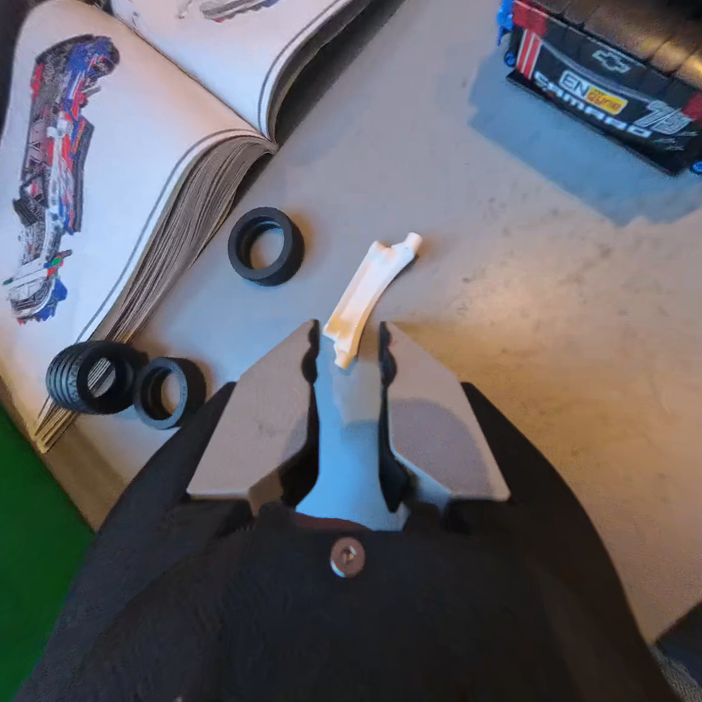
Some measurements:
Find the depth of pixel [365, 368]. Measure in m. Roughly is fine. 0.16 metres
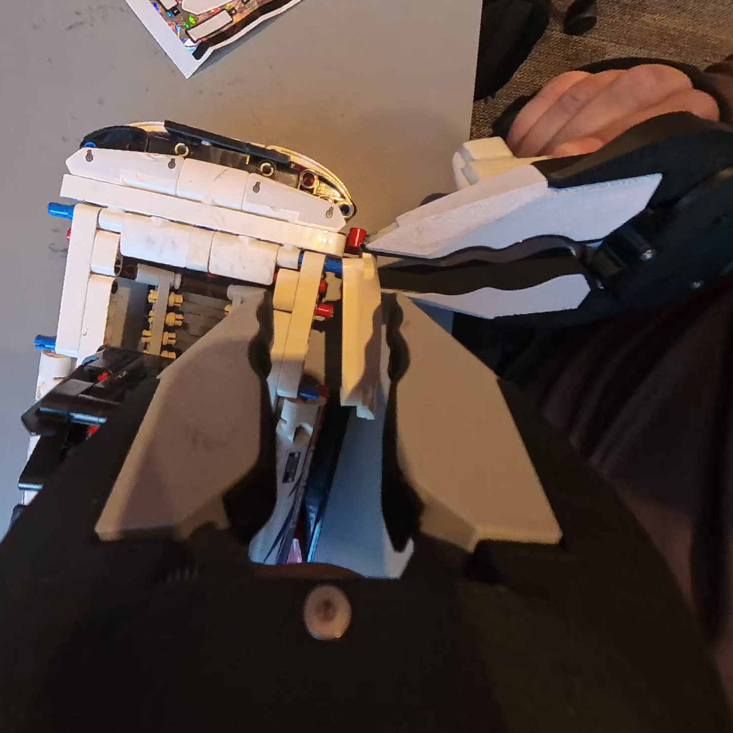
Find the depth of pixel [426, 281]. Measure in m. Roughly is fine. 0.16 metres
